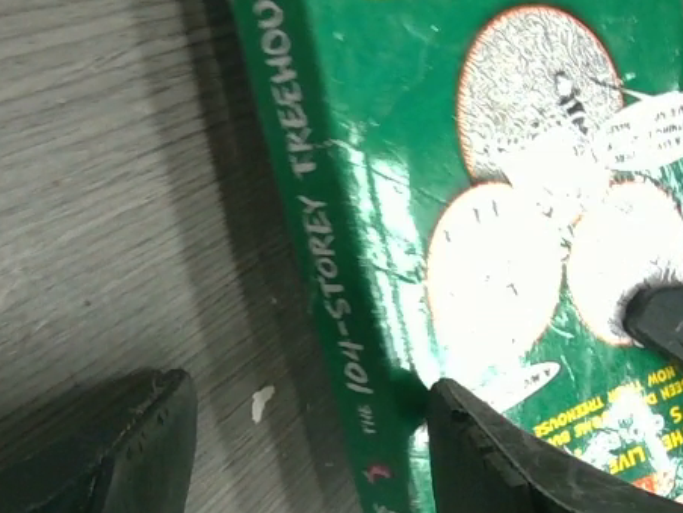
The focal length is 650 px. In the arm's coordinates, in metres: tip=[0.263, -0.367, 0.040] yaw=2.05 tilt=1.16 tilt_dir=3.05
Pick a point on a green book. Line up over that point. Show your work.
Green book: pixel (490, 85)
Going straight down, the gripper lands at: (233, 384)
Error right in the picture ≈ 0.024 m
Error up in the picture ≈ 0.070 m
Picture right, in the arm's axes = (cos(yaw), sin(yaw)) = (cos(2.05), sin(2.05)) = (-0.461, 0.887)
Picture up, in the arm's axes = (-sin(yaw), cos(yaw)) = (-0.887, -0.461)
Move = error right × picture right + error up × picture up = 0.024 × (-0.461, 0.887) + 0.070 × (-0.887, -0.461) = (-0.073, -0.011) m
New position = tip + move = (0.263, -0.367) + (-0.073, -0.011) = (0.190, -0.378) m
Length of the move = √((-0.073)² + (-0.011)²) = 0.074 m
Lined up to begin with (within 0.02 m)? 0.074 ≥ 0.02, so no
